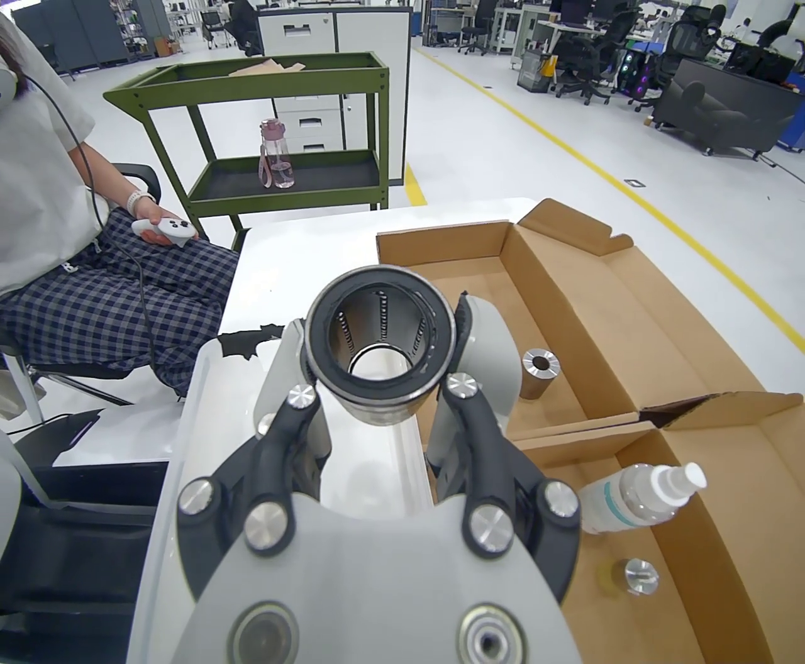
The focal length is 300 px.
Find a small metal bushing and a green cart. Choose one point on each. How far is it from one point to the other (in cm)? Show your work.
Small metal bushing: at (540, 374), depth ≈ 30.6 cm
Green cart: at (285, 201), depth ≈ 97.1 cm
Offset in the image plane ≈ 66.8 cm
Depth offset = 97.1 − 30.6 = 66.5 cm
Distance = √(offset in the image plane² + depth offset²) = √(66.8² + 66.5²) = 94.3 cm
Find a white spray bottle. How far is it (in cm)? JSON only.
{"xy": [635, 500], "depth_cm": 18.8}
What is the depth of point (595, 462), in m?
0.294
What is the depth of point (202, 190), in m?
1.036
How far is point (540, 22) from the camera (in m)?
3.548
